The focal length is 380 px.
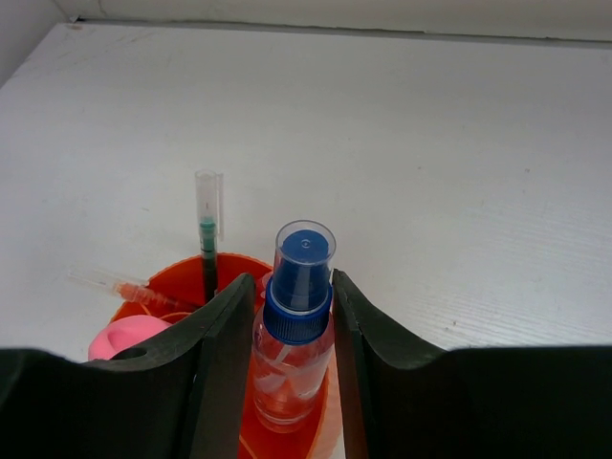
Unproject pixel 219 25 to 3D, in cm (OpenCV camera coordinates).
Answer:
(-12.2, -28.5, 51.6)

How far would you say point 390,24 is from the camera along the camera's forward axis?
1.419 ft

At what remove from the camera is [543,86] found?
0.338 m

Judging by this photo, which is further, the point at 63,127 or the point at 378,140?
the point at 63,127

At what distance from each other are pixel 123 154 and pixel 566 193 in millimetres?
448

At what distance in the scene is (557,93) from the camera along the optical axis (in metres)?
0.332

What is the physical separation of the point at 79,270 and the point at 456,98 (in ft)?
1.342

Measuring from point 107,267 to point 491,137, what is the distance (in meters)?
0.382

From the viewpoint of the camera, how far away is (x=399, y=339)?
81 millimetres

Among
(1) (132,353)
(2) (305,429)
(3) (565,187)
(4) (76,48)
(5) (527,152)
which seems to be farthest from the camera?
(4) (76,48)

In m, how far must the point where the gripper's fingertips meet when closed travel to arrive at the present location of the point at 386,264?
0.169

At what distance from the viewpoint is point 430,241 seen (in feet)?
0.990

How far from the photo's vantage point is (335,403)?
203 mm

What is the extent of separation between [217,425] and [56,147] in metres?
0.517

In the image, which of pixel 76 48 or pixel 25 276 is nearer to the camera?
pixel 25 276

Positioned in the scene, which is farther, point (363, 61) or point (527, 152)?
point (363, 61)

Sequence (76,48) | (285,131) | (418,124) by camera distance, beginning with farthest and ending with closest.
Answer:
(76,48) > (285,131) > (418,124)

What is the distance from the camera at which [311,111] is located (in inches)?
15.56

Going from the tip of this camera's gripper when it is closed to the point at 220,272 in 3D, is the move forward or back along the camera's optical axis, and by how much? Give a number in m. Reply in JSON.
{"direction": "forward", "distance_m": 0.092}

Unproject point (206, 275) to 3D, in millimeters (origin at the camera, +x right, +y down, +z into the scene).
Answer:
(-64, 27, 237)

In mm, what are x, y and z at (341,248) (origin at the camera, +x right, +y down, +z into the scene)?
(29, 13, 319)

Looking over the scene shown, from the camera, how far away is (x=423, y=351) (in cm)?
7.3

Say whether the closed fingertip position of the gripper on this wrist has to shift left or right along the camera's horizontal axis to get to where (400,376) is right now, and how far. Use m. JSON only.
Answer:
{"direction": "right", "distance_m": 0.016}

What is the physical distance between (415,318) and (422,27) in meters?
0.330

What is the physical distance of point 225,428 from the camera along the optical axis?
9.3 cm

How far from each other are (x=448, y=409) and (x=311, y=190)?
1.049 ft

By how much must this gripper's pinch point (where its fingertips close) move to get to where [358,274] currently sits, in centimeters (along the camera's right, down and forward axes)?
(4.6, 1.5, 15.6)
